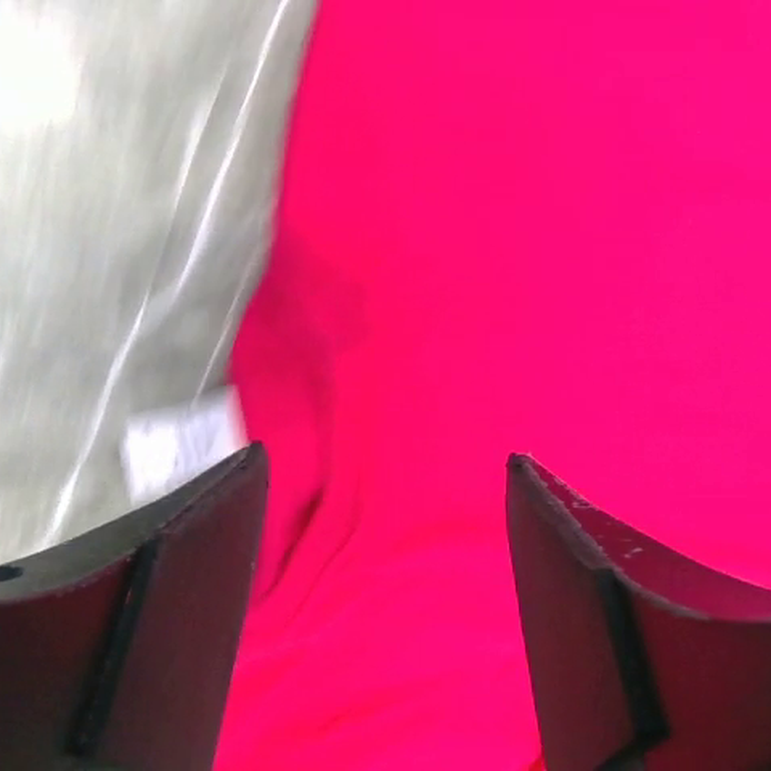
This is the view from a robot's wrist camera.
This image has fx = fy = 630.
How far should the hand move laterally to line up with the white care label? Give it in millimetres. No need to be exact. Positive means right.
-84
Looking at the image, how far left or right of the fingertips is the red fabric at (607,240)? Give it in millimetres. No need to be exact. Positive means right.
100
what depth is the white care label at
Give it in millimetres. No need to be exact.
237
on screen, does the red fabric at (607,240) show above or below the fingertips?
above
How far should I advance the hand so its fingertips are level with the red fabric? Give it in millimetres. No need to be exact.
172
